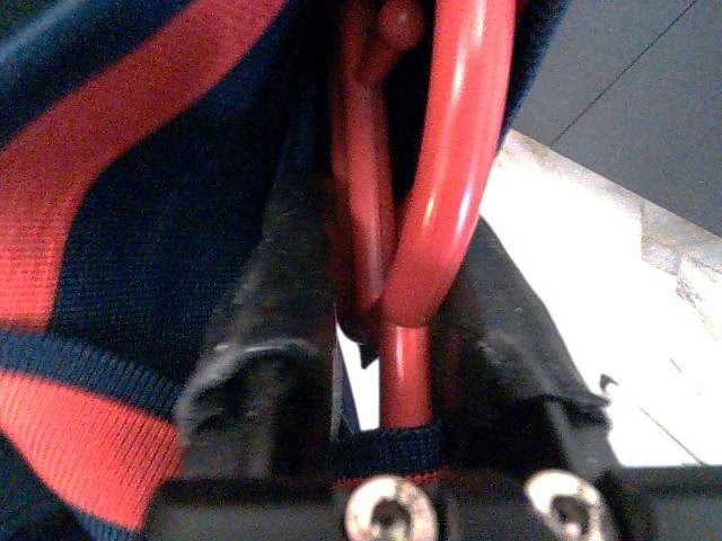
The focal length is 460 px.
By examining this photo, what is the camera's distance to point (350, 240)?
0.07 metres

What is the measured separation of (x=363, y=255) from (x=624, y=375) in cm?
93.7

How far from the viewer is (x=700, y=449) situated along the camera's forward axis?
818mm

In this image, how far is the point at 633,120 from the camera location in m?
0.61

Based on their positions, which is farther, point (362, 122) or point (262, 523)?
point (362, 122)

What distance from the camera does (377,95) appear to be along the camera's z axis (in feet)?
0.26

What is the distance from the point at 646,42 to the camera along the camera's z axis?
0.52 meters

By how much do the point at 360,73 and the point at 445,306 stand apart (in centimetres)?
4.3

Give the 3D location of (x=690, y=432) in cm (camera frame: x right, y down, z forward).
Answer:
(60.9, 30.8, 82.6)

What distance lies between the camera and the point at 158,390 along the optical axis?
0.231 ft

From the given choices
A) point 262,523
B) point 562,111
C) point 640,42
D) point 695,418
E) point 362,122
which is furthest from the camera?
point 695,418

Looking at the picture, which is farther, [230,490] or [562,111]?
[562,111]

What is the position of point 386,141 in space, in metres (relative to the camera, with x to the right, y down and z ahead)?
(0.005, -0.021, 0.078)

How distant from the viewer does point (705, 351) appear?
882 mm

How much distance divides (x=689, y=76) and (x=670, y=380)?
23.00 inches

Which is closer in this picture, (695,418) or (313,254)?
(313,254)

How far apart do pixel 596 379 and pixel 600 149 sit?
42.1cm

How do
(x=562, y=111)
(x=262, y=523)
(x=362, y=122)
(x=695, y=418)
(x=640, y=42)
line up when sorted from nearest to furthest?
(x=262, y=523), (x=362, y=122), (x=640, y=42), (x=562, y=111), (x=695, y=418)

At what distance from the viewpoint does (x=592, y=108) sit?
2.042 feet

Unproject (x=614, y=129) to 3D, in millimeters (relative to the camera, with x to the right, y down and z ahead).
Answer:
(360, -192, 636)

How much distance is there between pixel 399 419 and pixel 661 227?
3.537 ft

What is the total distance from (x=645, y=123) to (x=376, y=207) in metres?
0.68

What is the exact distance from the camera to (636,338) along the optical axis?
0.87m
